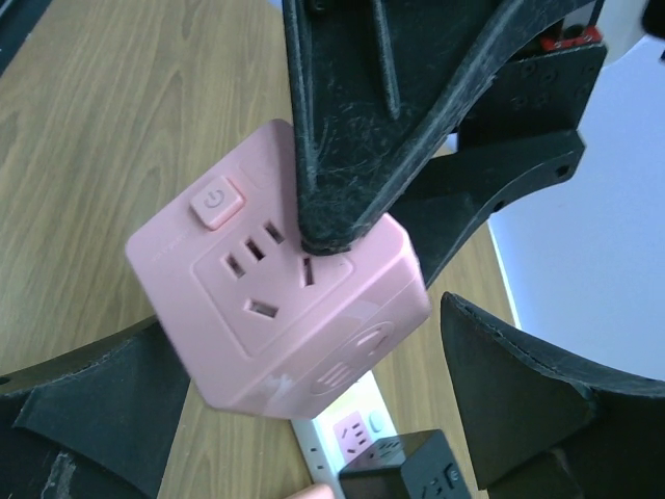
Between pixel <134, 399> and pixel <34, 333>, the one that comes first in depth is pixel <134, 399>.
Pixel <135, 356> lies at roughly 10.2 centimetres from the camera.
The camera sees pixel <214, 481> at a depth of 25.8 centimetres.
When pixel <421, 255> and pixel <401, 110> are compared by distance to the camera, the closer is pixel <401, 110>.
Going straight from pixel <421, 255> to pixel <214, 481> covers 20.9 centimetres.
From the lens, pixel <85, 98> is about 31.1 centimetres away.
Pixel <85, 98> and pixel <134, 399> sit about 29.6 centimetres from each other.
